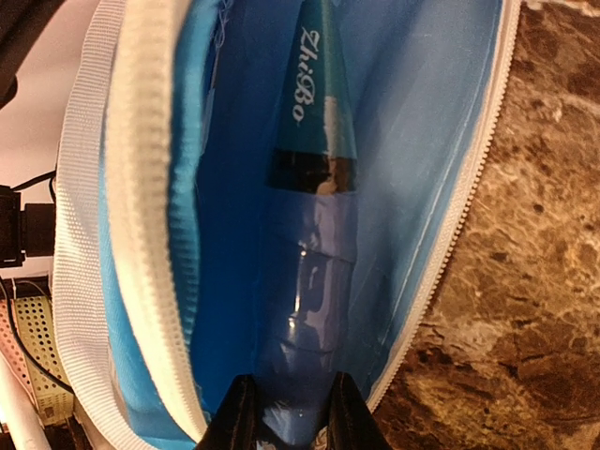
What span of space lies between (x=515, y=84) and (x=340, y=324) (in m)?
0.081

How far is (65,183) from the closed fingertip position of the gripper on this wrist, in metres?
0.116

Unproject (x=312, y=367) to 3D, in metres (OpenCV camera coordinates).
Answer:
(0.005, 0.032, 0.069)

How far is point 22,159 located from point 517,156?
62.0 cm

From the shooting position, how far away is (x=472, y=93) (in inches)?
3.01

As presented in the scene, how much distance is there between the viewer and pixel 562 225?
6.4 centimetres

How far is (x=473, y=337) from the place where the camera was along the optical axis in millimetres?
79

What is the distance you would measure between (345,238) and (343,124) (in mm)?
24

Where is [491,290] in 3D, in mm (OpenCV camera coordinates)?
(56, 18, 77)

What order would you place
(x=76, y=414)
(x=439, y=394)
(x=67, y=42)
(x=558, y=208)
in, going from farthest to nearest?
1. (x=76, y=414)
2. (x=67, y=42)
3. (x=439, y=394)
4. (x=558, y=208)

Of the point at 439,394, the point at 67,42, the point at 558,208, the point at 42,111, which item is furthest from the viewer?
the point at 42,111

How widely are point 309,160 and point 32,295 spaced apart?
68.7cm

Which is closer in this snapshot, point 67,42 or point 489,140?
point 489,140

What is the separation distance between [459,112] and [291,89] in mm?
51

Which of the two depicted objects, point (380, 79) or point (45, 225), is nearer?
point (380, 79)

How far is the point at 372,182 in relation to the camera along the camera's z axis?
0.092m

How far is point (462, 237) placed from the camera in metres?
0.082

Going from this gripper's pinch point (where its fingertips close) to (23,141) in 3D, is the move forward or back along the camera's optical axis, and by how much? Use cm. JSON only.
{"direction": "forward", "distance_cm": 29.4}

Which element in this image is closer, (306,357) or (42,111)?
(306,357)

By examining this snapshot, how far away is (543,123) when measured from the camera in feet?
0.215

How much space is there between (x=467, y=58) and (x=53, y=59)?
52.9 cm

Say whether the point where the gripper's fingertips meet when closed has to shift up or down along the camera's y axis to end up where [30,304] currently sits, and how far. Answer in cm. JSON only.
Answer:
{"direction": "down", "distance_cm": 10.3}

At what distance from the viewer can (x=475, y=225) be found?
0.080m

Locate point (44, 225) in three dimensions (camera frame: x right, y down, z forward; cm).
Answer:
(-27.4, 0.0, 28.4)

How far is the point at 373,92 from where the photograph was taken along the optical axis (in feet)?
0.291

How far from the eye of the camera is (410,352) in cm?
9.2

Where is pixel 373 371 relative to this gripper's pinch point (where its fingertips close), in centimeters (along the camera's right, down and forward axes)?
(2.6, -0.5, 0.1)
